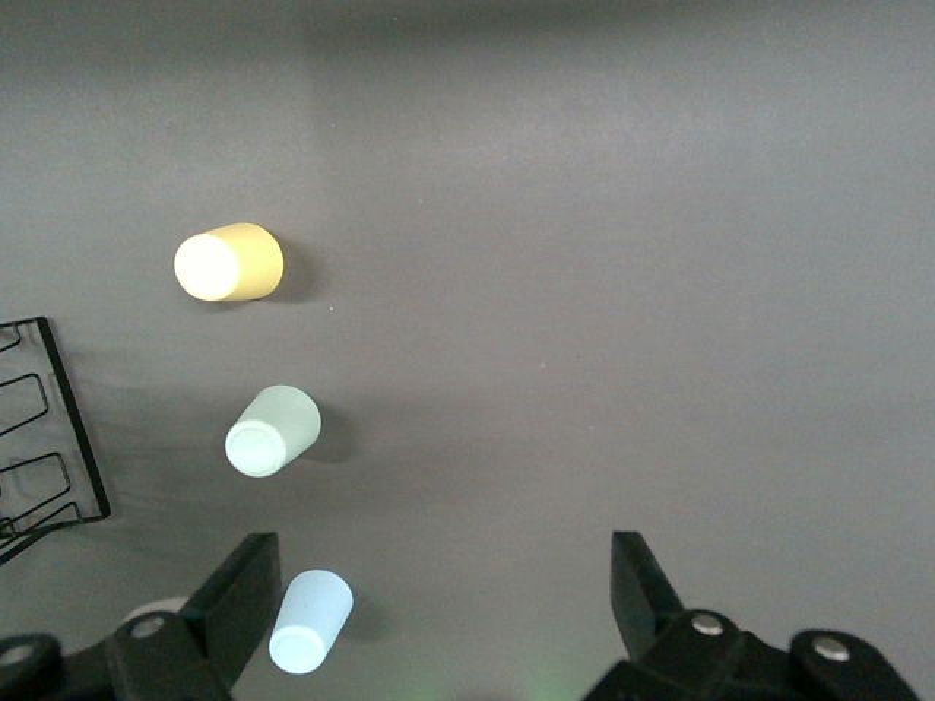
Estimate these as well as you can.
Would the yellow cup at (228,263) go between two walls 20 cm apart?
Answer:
Yes.
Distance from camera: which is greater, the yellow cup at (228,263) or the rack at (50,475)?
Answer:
rack
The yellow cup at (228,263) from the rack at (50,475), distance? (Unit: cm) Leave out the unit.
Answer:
35.5
